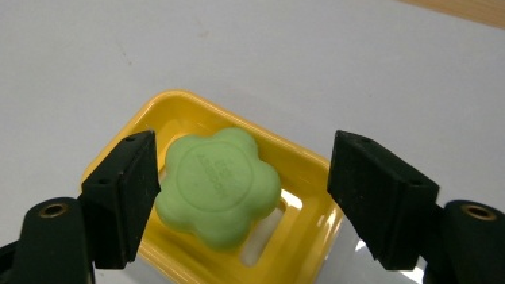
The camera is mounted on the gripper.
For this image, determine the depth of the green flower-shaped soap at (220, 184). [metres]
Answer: The depth of the green flower-shaped soap at (220, 184) is 0.144 metres.
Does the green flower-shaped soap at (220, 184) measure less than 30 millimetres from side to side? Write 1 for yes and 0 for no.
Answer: 0
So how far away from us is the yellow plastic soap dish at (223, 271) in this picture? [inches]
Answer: Along the camera's viewing axis, the yellow plastic soap dish at (223, 271) is 6.2 inches out.
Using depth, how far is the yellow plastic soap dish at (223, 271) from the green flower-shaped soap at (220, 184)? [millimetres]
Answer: The estimated distance from the green flower-shaped soap at (220, 184) to the yellow plastic soap dish at (223, 271) is 51 millimetres.
